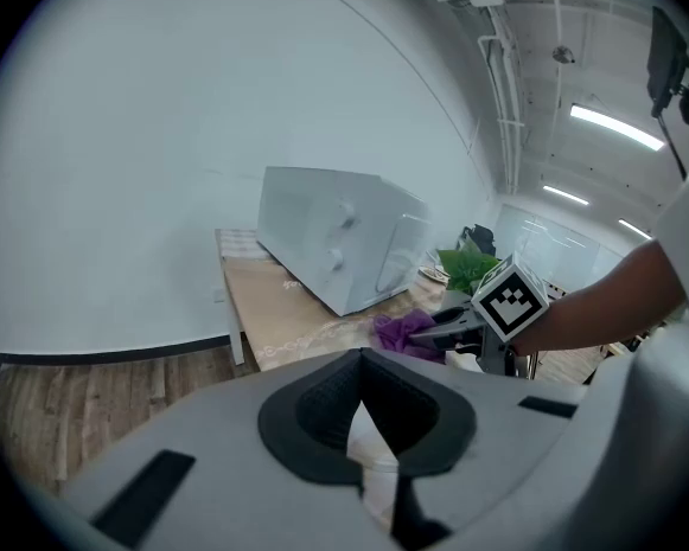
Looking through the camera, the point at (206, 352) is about 89.3 centimetres away.
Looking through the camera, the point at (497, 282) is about 15.5 centimetres away.
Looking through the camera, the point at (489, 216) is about 360.9 centimetres away.
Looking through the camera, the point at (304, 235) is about 36.7 centimetres away.
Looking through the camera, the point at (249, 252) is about 50.4 centimetres away.
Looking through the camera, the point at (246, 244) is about 55.3 centimetres away.
